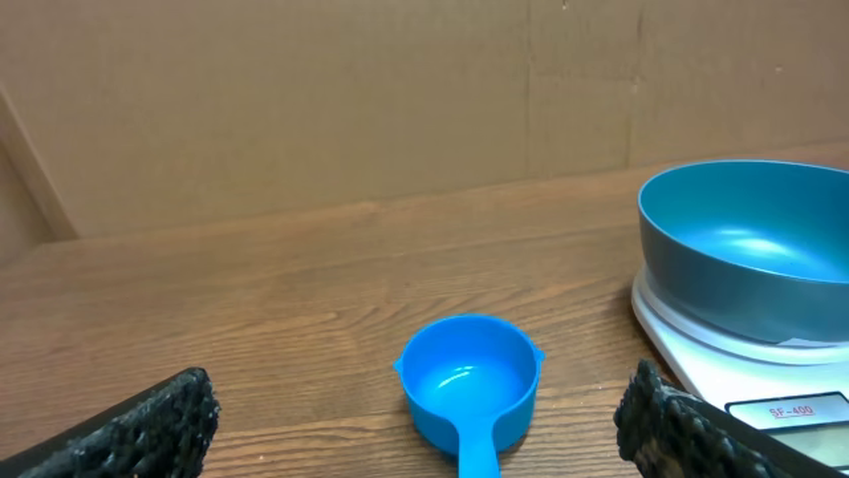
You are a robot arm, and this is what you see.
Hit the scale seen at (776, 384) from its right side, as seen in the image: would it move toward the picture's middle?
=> yes
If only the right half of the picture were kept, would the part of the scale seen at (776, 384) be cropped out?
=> no
